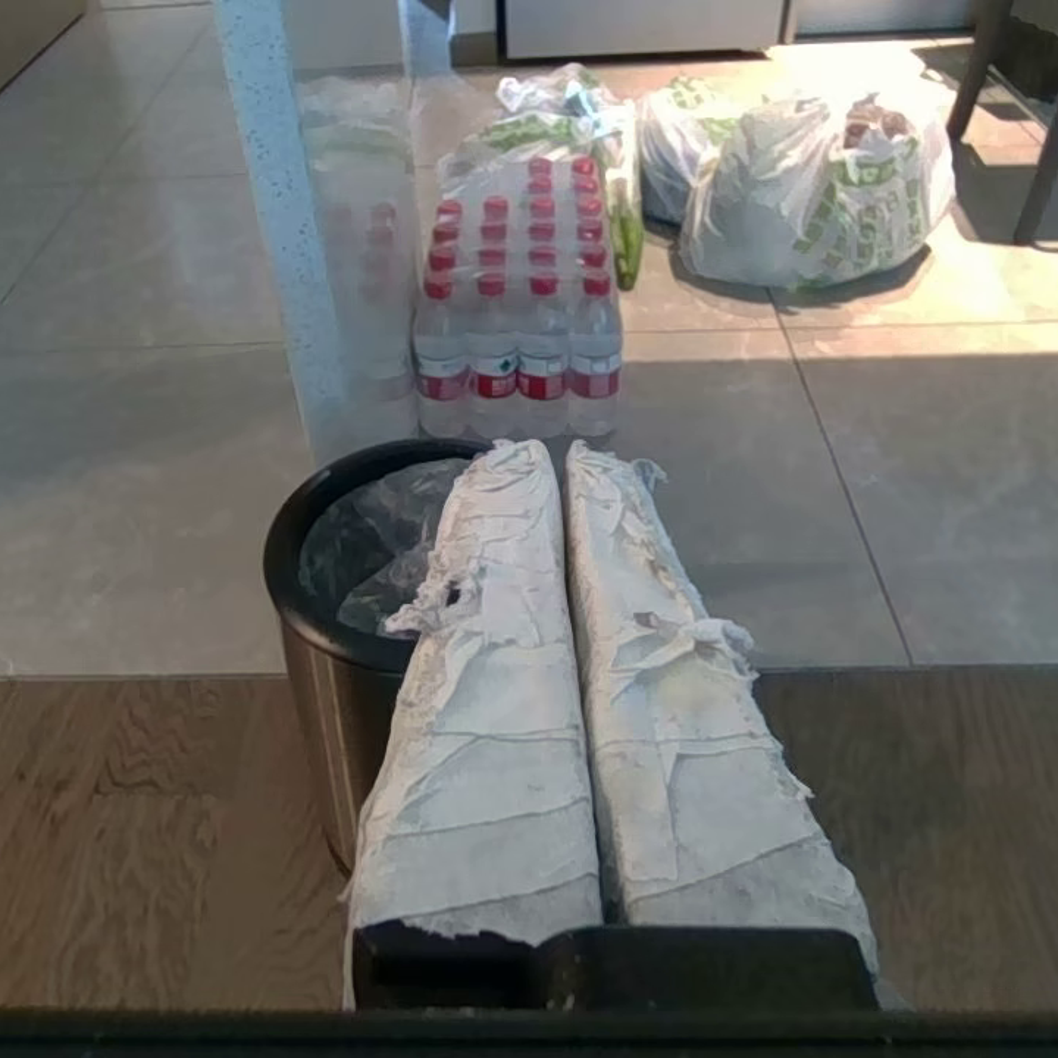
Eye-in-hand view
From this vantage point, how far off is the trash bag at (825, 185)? 1339 millimetres
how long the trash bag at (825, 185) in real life 382 millimetres
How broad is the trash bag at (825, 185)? 268 millimetres
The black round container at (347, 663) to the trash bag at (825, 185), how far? 1125 millimetres
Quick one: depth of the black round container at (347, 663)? 557 millimetres
